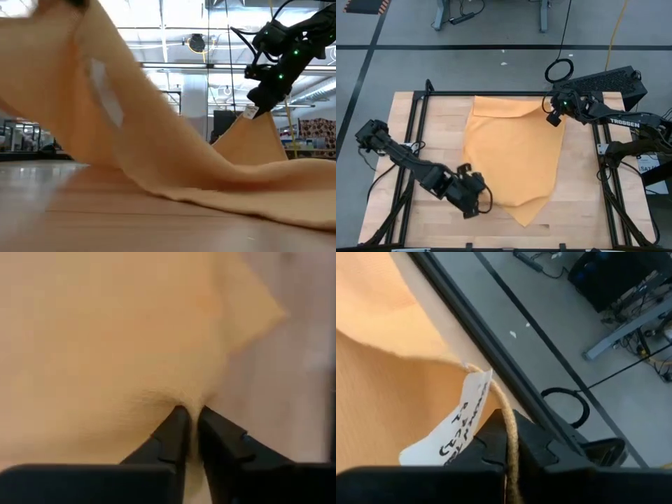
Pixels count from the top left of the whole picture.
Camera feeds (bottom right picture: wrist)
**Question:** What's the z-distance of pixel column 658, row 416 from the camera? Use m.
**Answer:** The distance between the lens and pixel column 658, row 416 is 2.12 metres.

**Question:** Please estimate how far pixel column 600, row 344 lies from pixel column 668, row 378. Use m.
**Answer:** Measured in 3D, the distance from pixel column 600, row 344 to pixel column 668, row 378 is 0.95 metres.

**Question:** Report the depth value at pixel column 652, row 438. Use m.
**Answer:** Relative to the camera, pixel column 652, row 438 sits at a depth of 1.95 metres.

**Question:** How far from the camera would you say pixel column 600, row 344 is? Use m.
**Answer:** Seen from the camera, pixel column 600, row 344 lies at a depth of 1.96 metres.

